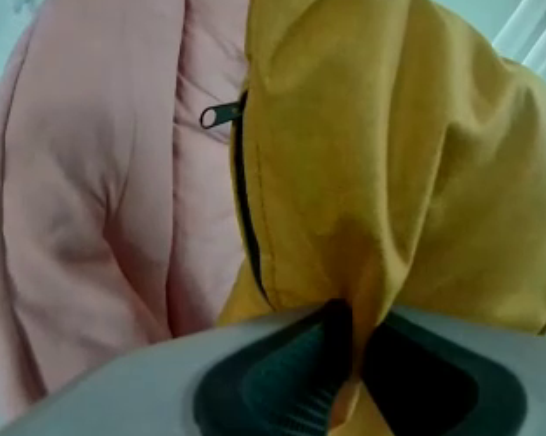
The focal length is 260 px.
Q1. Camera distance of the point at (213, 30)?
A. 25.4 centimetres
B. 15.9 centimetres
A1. A

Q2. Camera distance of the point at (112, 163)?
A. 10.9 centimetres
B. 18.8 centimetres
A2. B

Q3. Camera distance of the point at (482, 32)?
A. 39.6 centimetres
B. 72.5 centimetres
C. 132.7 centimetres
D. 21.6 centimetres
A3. C

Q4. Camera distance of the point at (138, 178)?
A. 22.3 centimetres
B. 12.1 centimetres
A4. A

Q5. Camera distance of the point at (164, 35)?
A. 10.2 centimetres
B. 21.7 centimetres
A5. B

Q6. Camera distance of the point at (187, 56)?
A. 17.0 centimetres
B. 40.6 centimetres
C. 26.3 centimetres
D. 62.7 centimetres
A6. C

